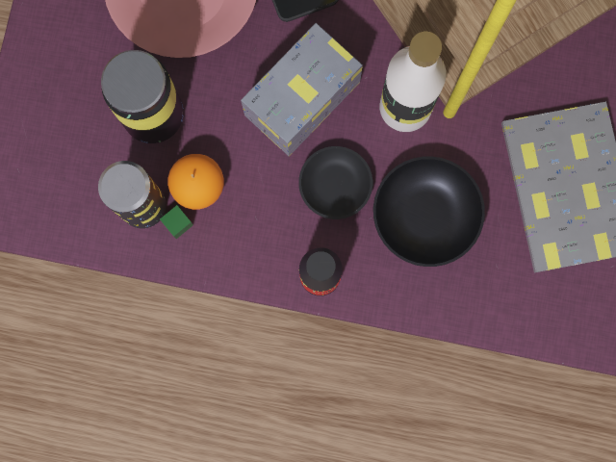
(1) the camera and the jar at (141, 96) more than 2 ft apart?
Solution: Yes
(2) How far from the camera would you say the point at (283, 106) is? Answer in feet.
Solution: 4.0 ft
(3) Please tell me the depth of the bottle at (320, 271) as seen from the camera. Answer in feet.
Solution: 3.8 ft
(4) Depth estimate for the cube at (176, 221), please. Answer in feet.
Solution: 4.1 ft
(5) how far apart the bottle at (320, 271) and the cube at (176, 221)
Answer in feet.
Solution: 0.6 ft
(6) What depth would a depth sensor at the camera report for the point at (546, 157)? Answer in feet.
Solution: 4.1 ft
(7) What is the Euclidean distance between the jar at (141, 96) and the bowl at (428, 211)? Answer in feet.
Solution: 1.1 ft
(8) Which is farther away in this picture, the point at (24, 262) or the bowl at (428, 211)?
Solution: The point at (24, 262)
